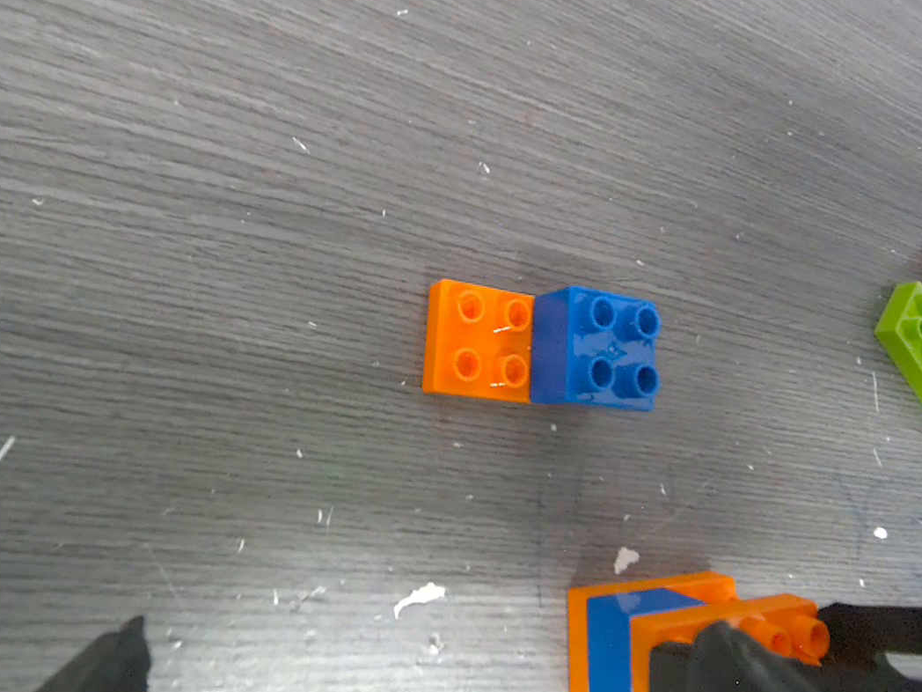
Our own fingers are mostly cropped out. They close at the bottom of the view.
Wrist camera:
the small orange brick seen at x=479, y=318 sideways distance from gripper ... 0.9 inches to the right
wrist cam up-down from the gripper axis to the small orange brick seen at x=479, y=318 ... 0.5 inches up
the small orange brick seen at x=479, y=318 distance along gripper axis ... 3.9 inches
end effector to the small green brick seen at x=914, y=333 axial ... 6.7 inches
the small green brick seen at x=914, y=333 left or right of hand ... right
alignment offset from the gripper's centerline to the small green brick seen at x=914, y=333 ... 8.9 inches to the right and 1.1 inches down
